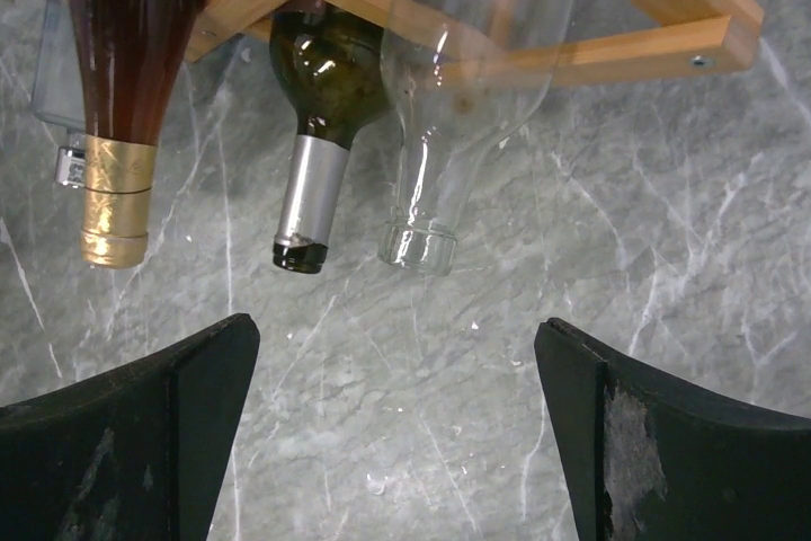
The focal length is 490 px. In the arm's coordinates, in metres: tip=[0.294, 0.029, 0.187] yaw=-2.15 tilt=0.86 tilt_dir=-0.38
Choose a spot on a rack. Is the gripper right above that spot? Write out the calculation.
Rack: at (705, 40)
Spot straight below the gripper: (467, 287)
Offset right in the picture: about 0.089 m
Offset up in the picture: about 0.085 m
Picture right, in the arm's axes = (cos(yaw), sin(yaw)) = (cos(-2.15), sin(-2.15)) = (-0.547, -0.837)
Picture up, in the arm's axes = (-sin(yaw), cos(yaw)) = (0.837, -0.547)
Move = offset right * picture right + offset up * picture up = 0.089 * (-0.547, -0.837) + 0.085 * (0.837, -0.547) = (0.022, -0.121) m
Goal = tip + move = (0.294, 0.029) + (0.022, -0.121) = (0.316, -0.092) m
Distance to move = sqrt(0.022^2 + (-0.121)^2) = 0.123 m
Lined up (within 0.02 m)? 0.123 >= 0.02, so no
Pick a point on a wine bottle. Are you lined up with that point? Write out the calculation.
Wine bottle: at (132, 33)
Spot straight below the gripper: (467, 287)
Offset right in the picture: about -0.125 m
Offset up in the picture: about 0.116 m
Picture right, in the arm's axes = (cos(yaw), sin(yaw)) = (cos(-2.15), sin(-2.15)) = (-0.547, -0.837)
Picture up, in the arm's axes = (-sin(yaw), cos(yaw)) = (0.837, -0.547)
Move = offset right * picture right + offset up * picture up = -0.125 * (-0.547, -0.837) + 0.116 * (0.837, -0.547) = (0.165, 0.041) m
Goal = tip + move = (0.294, 0.029) + (0.165, 0.041) = (0.459, 0.070) m
Distance to move = sqrt(0.165^2 + 0.041^2) = 0.170 m
Lined up (within 0.02 m)? 0.170 >= 0.02, so no
